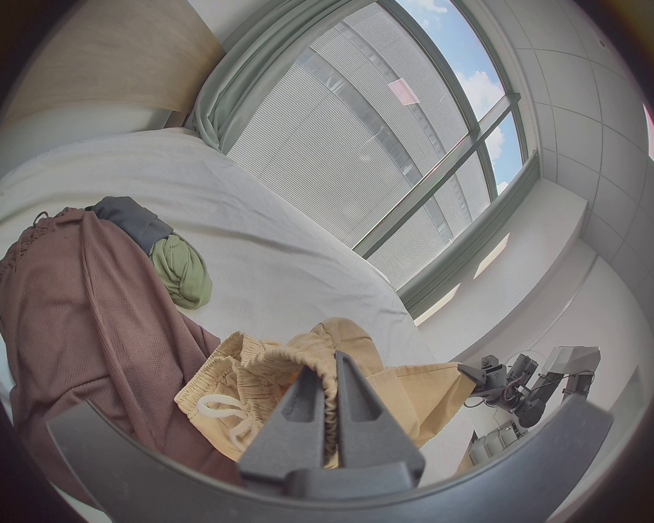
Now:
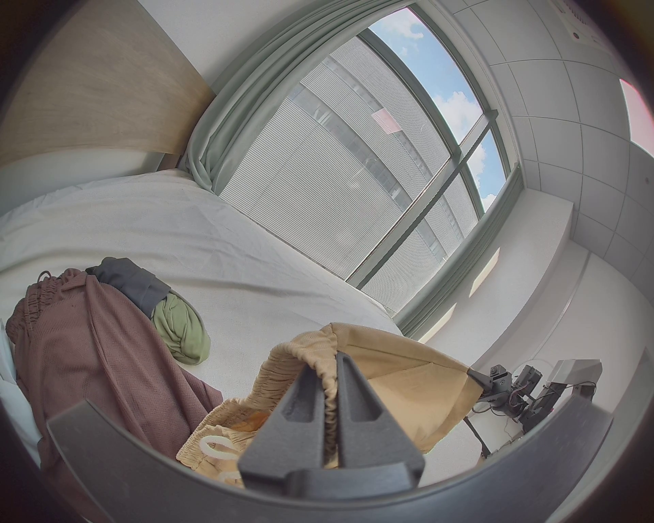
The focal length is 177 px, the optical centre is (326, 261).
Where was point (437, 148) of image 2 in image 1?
[455, 123]
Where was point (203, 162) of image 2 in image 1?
[211, 119]
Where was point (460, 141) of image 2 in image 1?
[479, 119]
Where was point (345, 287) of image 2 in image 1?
[352, 254]
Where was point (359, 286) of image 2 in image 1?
[364, 256]
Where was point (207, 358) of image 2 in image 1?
[207, 303]
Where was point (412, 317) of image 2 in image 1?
[415, 293]
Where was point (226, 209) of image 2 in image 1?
[233, 167]
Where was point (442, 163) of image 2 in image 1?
[458, 140]
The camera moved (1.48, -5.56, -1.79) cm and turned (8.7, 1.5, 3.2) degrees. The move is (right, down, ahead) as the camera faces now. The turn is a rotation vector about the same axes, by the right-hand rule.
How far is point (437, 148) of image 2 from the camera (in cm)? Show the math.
Match in image 1: (455, 123)
Lens distortion: too large to triangulate
Depth by eye: about 129.5 cm
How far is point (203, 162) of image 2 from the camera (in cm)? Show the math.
Match in image 1: (211, 119)
Lens distortion: too large to triangulate
Depth by eye: about 77.7 cm
